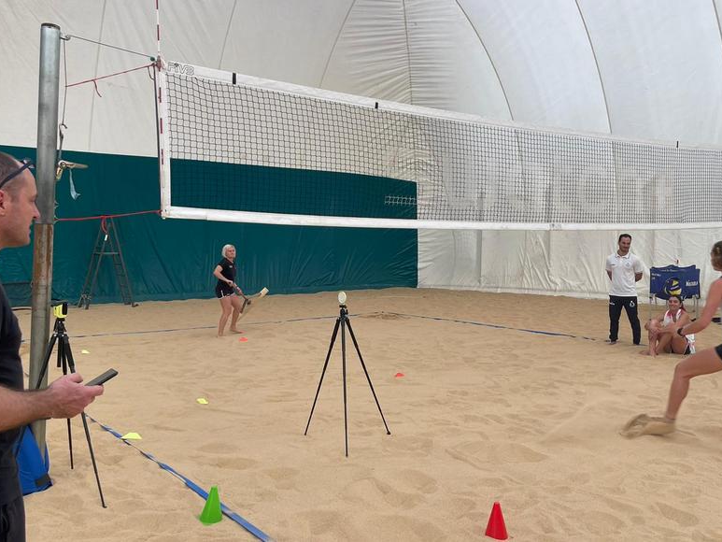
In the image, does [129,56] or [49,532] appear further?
[129,56]

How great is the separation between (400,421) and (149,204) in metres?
11.5

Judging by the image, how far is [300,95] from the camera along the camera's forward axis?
4982 mm

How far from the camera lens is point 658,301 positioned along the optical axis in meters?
13.2

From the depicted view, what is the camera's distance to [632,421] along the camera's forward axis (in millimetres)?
4389

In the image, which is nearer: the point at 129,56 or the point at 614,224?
the point at 614,224

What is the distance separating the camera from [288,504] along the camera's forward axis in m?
3.23

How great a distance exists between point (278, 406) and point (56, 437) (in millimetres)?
1704

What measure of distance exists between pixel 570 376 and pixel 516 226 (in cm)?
170

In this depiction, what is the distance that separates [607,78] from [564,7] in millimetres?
1880

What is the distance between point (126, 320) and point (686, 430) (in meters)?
9.23

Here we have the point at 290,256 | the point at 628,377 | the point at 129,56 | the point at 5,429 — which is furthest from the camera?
the point at 290,256

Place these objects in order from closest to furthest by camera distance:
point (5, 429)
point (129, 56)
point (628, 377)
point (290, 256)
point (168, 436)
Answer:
point (5, 429) → point (168, 436) → point (628, 377) → point (129, 56) → point (290, 256)

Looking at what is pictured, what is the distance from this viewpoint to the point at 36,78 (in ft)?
42.5

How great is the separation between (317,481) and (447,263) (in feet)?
49.5

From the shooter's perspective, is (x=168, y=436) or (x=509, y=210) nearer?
(x=168, y=436)

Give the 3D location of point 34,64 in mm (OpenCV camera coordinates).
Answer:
(-6956, -4405, 12860)

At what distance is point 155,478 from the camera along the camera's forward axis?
11.7ft

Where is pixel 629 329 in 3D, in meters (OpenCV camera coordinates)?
(4.47, 0.97, 9.90)

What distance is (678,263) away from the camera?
498 inches

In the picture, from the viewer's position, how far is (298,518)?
3.06m

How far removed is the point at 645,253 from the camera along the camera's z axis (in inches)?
521

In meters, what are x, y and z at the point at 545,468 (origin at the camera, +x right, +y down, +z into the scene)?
(1.15, 1.24, 3.73)
